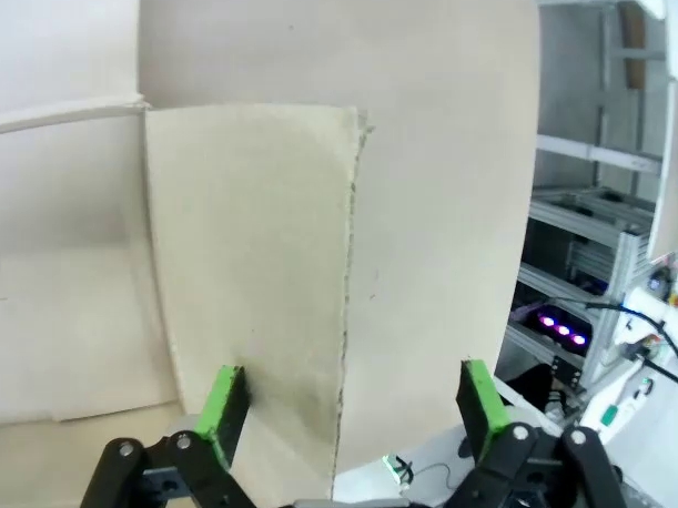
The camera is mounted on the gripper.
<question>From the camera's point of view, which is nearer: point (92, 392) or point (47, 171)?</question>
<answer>point (47, 171)</answer>
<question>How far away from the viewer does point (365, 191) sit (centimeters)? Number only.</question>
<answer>34.0</answer>
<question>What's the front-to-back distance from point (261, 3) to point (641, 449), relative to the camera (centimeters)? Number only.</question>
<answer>190.1</answer>
